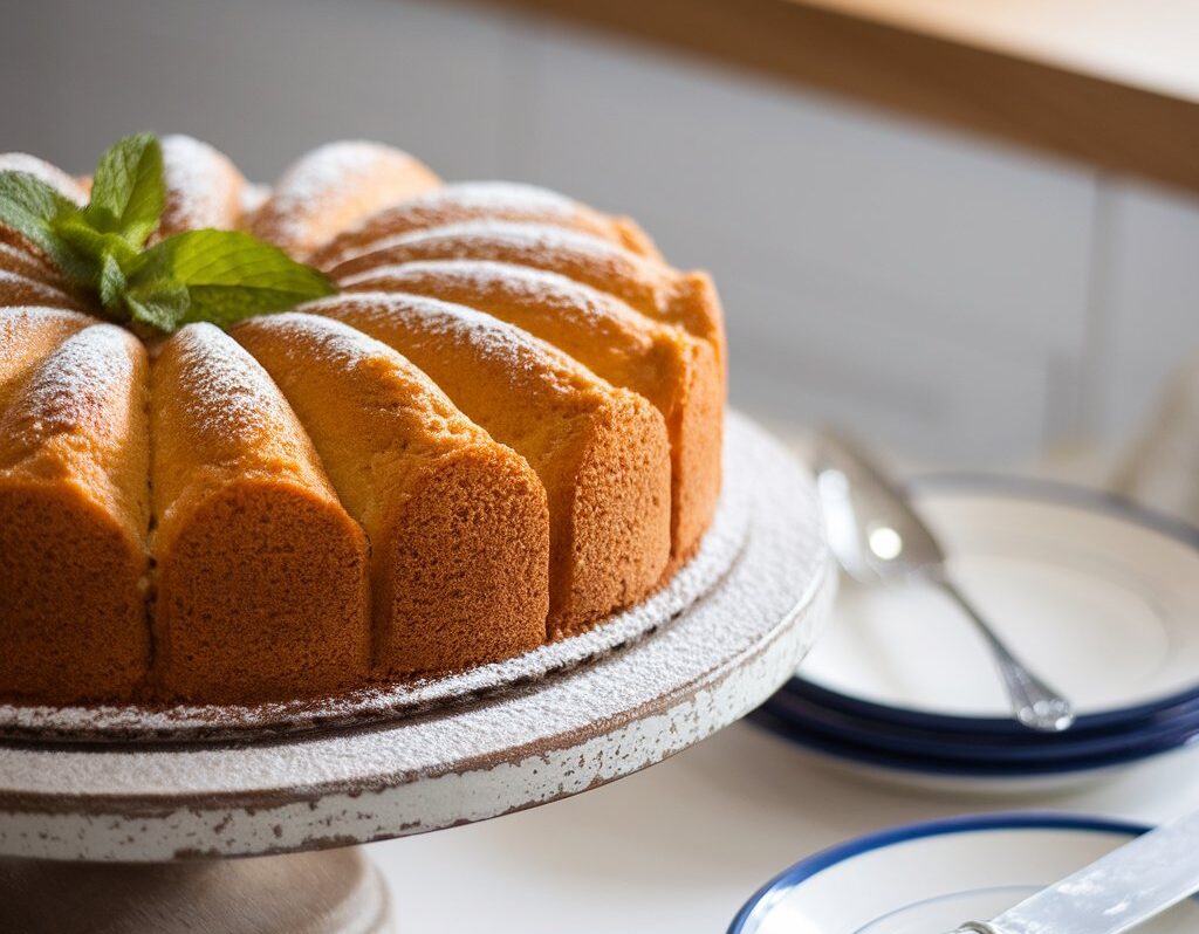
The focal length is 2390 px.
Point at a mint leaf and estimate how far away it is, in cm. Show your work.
Location: (230, 276)
Edges: (141, 261), (335, 290)
Span in pixels = sqrt((335 - 141)**2 + (290 - 261)**2) = 196 px
Real span ~ 5.0 cm
Distance from the camera = focal length * real span / span in pixels = 2390 * 5.0 / 196 = 61.0 cm
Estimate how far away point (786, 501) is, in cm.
65.6
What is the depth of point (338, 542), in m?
0.541
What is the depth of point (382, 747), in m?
0.525
